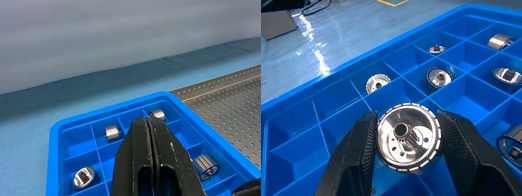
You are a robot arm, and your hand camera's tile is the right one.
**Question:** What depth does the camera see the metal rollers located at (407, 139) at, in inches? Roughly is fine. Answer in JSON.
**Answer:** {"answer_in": 3}

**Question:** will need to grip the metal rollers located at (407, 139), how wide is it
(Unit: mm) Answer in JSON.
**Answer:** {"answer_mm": 35}

